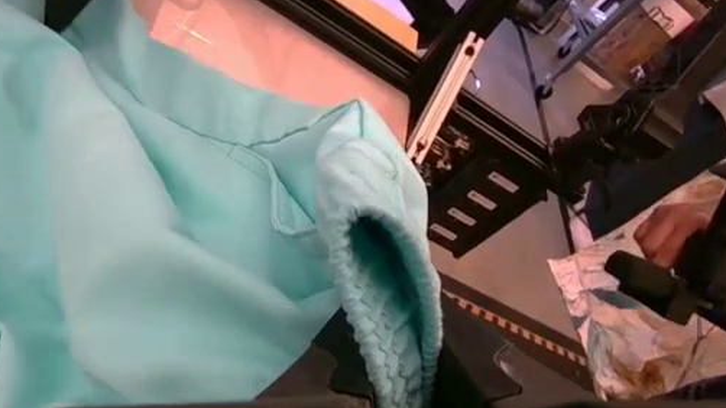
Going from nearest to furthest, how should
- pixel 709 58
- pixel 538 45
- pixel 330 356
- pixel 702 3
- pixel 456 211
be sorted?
1. pixel 330 356
2. pixel 709 58
3. pixel 456 211
4. pixel 702 3
5. pixel 538 45

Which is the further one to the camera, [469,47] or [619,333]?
[619,333]

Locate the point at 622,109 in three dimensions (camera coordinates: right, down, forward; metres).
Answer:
(0.307, -0.112, 0.563)

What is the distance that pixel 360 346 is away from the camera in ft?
0.236

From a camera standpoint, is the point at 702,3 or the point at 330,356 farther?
the point at 702,3

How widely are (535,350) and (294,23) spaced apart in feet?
5.335

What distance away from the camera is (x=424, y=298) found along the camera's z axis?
0.082 m

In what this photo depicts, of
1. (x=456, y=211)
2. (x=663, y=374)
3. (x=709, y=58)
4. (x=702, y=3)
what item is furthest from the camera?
(x=702, y=3)

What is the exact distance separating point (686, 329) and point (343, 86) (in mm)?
1797

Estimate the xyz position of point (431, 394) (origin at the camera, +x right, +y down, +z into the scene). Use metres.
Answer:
(0.011, 0.032, 0.077)

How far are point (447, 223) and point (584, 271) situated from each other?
170.3 centimetres

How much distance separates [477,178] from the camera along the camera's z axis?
65.9cm

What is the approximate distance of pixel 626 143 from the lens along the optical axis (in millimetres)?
569

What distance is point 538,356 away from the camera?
5.766 feet

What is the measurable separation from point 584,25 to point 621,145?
10.984 ft

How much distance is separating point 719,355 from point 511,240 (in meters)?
0.858

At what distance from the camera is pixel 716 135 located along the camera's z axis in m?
2.083

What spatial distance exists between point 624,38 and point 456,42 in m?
3.259

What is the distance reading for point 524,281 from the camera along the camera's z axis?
200.8 cm

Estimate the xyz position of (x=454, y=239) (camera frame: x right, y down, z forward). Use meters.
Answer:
(0.143, 0.056, 0.735)

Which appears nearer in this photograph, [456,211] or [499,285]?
[456,211]

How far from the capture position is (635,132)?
549 millimetres

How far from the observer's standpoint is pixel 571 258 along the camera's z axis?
2229 millimetres
